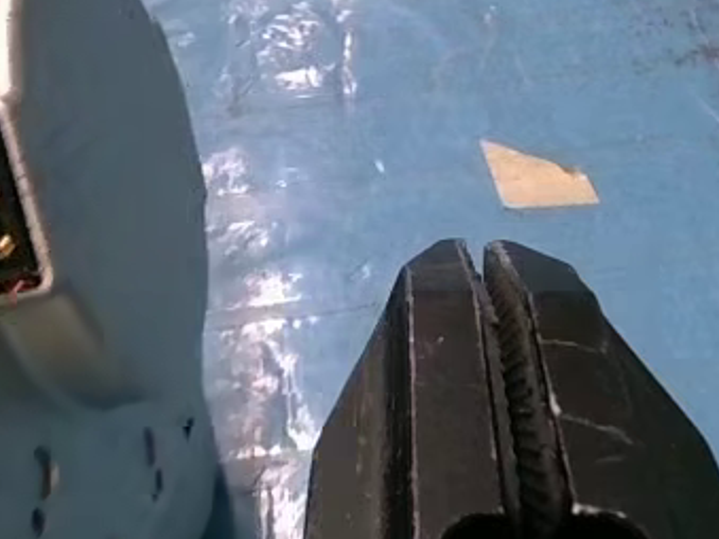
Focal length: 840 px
the small pale scrap seen at (537, 175) behind the surface at (696, 531) (depth) (cm) = 16
Euclidean distance the small pale scrap seen at (537, 175) to the surface at (643, 221) (cm) = 3
the surface at (457, 380) z-depth (cm) = 7
the surface at (554, 319) depth (cm) = 8
direct distance the surface at (457, 380)–the surface at (705, 238) (cm) = 15
depth of the surface at (705, 238) (cm) = 20
additional distance the surface at (643, 221) beyond the surface at (380, 378) (cm) = 13
